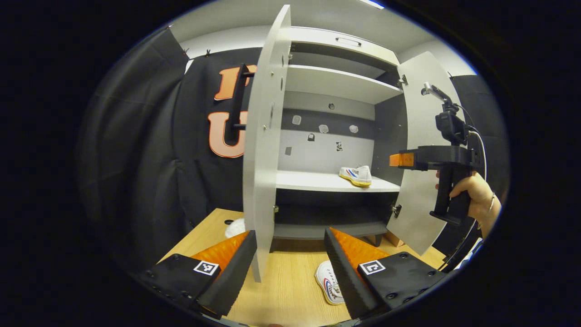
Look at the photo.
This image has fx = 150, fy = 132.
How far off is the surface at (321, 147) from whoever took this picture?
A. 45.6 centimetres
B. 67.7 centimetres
B. 67.7 centimetres
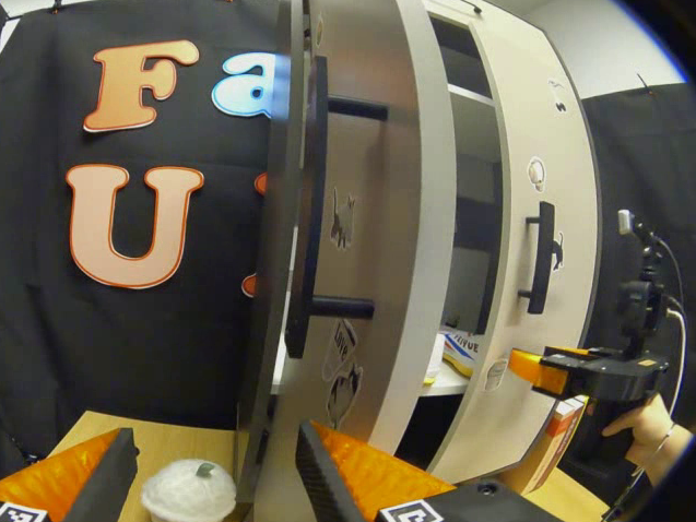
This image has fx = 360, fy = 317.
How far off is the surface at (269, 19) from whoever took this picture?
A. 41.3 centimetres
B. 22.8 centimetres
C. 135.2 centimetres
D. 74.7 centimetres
D. 74.7 centimetres
